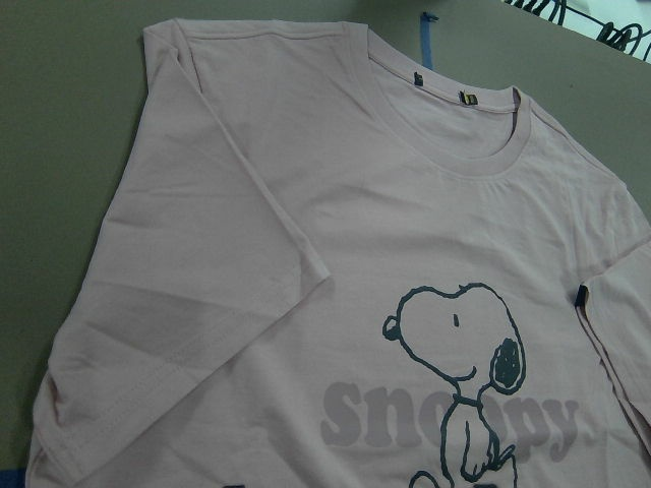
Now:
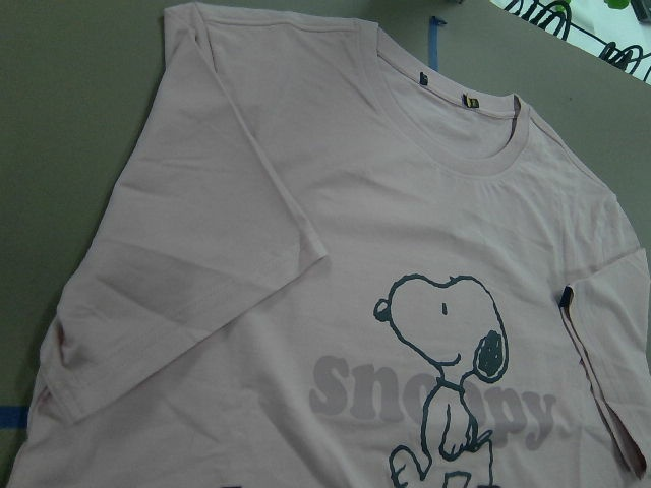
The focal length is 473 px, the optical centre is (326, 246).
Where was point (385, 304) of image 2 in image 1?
[393, 321]
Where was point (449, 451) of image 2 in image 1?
[470, 472]
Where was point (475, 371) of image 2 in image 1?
[492, 383]
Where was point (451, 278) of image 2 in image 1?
[460, 287]
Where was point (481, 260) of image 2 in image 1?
[491, 265]
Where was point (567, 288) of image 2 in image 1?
[581, 286]
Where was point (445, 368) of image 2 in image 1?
[460, 383]
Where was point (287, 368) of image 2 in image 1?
[296, 400]
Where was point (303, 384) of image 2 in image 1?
[314, 416]
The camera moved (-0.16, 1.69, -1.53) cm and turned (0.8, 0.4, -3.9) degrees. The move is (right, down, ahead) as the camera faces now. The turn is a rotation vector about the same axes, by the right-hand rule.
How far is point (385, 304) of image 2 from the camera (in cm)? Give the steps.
Match in image 1: (393, 321)
Lens distortion: small
With the camera's turn undone = (393, 321) rotated by (-0.8, -0.4, 3.9) degrees = (384, 332)
Parallax in y = 332 - 304 = 28 px
Pixels from centre = 332 - 246 = 86 px
Depth = (focal length × move down - pixels from centre × move ahead) / parallax = (473 × 1.69 - 86 × (-1.53)) / 28 = (799.37 - (-131.58)) / 28 = 930.95 / 28 = 33.2 cm
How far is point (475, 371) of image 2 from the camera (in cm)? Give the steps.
Match in image 1: (492, 383)
Lens distortion: small
With the camera's turn undone = (492, 383) rotated by (-0.8, -0.4, 3.9) degrees = (479, 401)
Parallax in y = 401 - 371 = 30 px
Pixels from centre = 401 - 246 = 155 px
Depth = (focal length × move down - pixels from centre × move ahead) / parallax = (473 × 1.69 - 155 × (-1.53)) / 30 = (799.37 - (-237.15)) / 30 = 1036.52 / 30 = 34.6 cm
